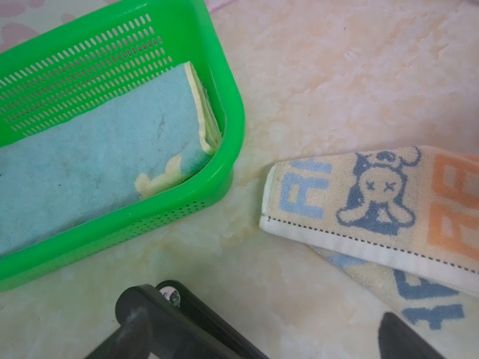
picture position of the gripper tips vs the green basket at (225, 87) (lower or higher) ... Lower
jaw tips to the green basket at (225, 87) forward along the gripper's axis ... 151 millimeters
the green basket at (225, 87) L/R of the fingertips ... Left
